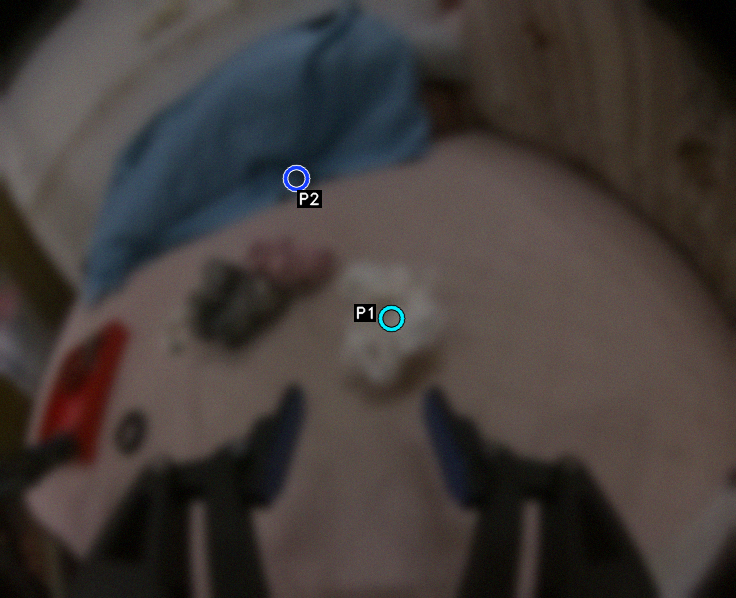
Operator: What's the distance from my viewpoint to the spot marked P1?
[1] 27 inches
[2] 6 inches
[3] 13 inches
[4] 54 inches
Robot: 2
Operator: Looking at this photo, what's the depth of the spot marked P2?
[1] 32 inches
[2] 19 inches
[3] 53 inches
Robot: 2
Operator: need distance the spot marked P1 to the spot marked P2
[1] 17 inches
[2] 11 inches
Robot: 1
